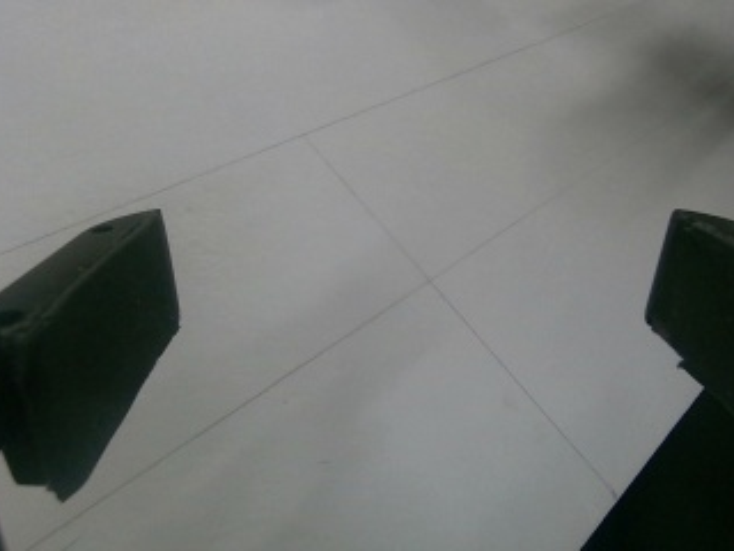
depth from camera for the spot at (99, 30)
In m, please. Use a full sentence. As far as I can tell, the spot at (99, 30) is 0.240 m from the camera.
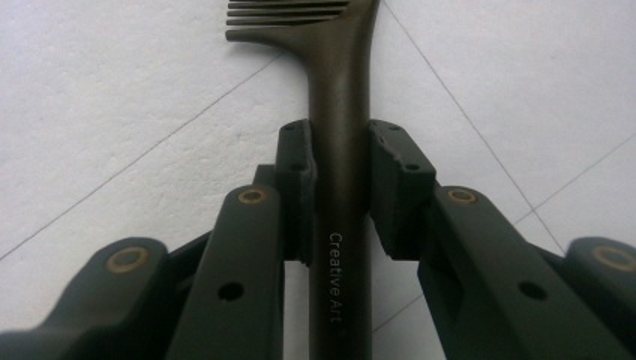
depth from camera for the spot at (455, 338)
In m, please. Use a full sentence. As far as I can tell, the spot at (455, 338) is 0.066 m from the camera.
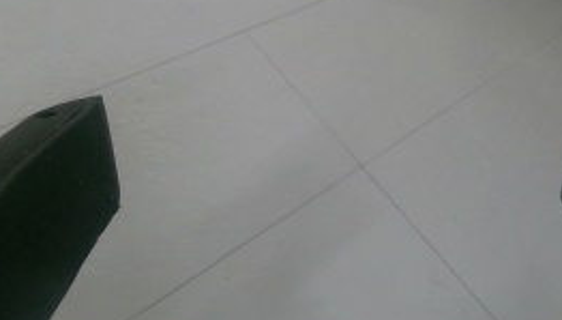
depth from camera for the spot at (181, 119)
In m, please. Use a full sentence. As far as I can tell, the spot at (181, 119) is 0.204 m from the camera.
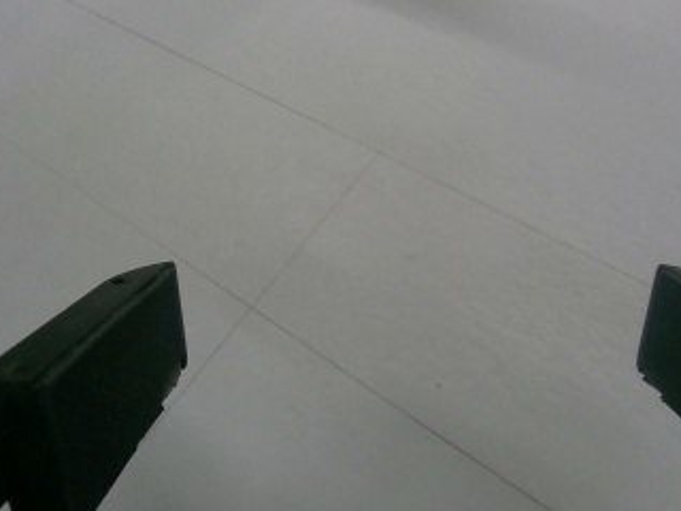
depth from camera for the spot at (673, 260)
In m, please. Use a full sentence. As far as I can tell, the spot at (673, 260) is 0.179 m from the camera.
